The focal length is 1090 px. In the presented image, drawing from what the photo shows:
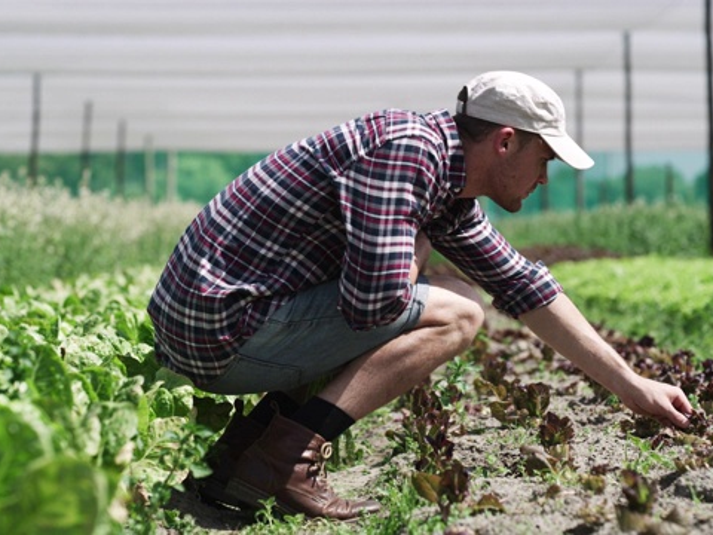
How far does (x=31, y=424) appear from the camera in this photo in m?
2.00

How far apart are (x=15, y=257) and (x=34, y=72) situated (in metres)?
12.9

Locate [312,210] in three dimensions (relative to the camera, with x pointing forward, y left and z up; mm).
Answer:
(3043, 122, 160)

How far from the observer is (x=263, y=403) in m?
3.36

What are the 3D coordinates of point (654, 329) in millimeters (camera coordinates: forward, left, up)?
(7641, -2068, -428)

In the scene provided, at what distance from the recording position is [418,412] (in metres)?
3.86

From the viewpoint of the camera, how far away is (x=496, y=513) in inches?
109

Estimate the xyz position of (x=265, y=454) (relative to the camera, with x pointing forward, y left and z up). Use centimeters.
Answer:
(311, 26, -53)

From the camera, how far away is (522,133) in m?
3.11

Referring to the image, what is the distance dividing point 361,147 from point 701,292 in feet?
18.3

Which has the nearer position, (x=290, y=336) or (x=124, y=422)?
(x=124, y=422)

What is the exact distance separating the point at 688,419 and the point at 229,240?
152 cm

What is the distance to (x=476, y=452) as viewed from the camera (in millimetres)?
3610

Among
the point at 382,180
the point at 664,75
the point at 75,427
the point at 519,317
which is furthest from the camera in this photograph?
the point at 664,75

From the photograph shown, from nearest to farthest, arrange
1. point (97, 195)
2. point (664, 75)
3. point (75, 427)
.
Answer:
point (75, 427), point (97, 195), point (664, 75)

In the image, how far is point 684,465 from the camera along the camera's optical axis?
116 inches

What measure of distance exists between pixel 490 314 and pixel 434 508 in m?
6.34

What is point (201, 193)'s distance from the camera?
1654 inches

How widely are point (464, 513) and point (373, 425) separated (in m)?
1.78

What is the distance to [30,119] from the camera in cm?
2848

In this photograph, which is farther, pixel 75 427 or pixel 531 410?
pixel 531 410

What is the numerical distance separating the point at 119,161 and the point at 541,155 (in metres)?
24.9
